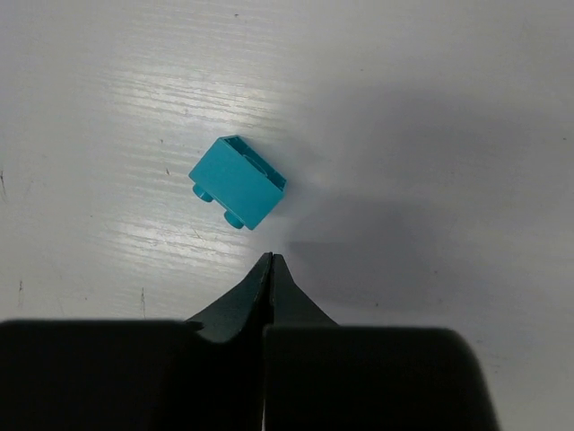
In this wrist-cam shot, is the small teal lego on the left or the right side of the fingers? left
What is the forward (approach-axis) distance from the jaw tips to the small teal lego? ~0.013 meters
